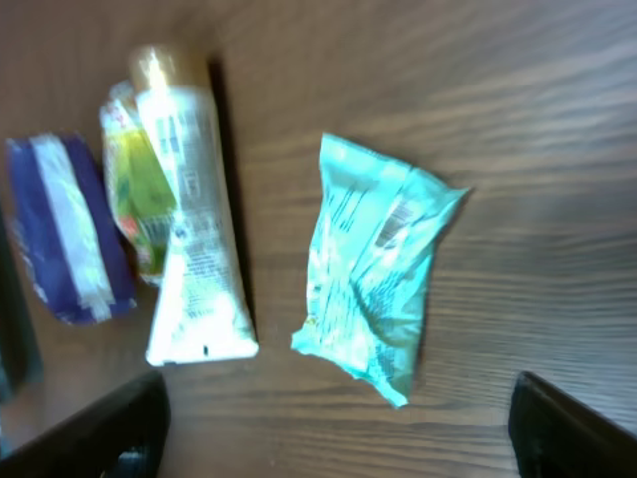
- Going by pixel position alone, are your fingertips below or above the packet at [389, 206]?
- Below
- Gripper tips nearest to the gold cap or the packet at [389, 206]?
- The packet
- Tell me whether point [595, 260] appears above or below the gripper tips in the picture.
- Above
